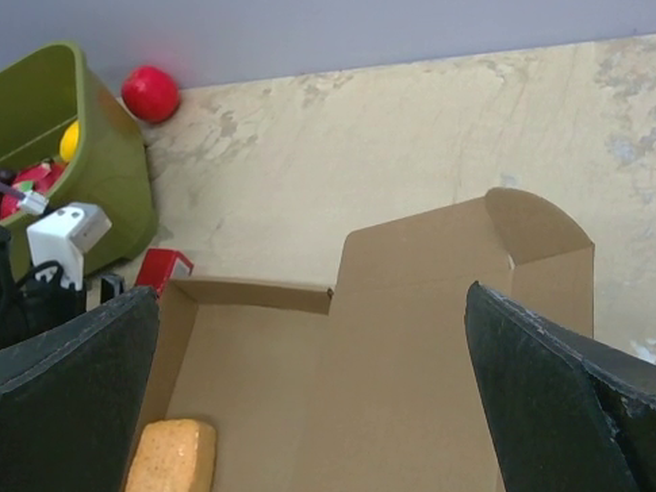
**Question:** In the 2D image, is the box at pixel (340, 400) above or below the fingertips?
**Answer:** In the 2D image, the box at pixel (340, 400) is below the fingertips.

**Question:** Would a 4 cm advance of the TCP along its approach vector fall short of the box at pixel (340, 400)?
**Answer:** Yep

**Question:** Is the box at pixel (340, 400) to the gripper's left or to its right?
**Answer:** Pretty sure it's right.

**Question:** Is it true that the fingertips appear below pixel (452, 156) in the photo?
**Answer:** Yep.

